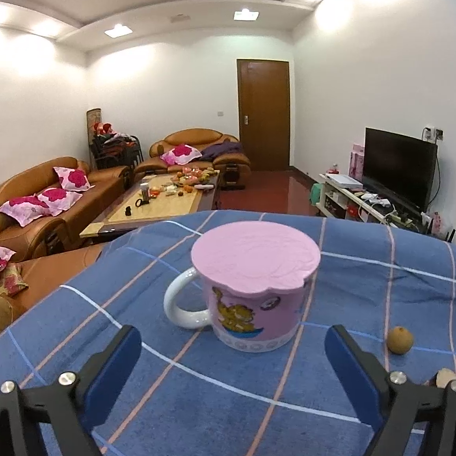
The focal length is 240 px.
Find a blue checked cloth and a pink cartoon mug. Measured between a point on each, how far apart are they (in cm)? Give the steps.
Blue checked cloth: at (190, 430), depth ≈ 13.6 cm
Pink cartoon mug: at (255, 270), depth ≈ 16.5 cm
Gap across the image ≈ 12.0 cm
Depth gap = 16.5 - 13.6 = 2.9 cm
Straight-line distance = √(gap across the image² + depth gap²) = √(12.0² + 2.9²) = 12.3 cm
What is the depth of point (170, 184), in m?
1.782
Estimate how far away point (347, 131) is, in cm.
208.8
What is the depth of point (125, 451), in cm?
11.5
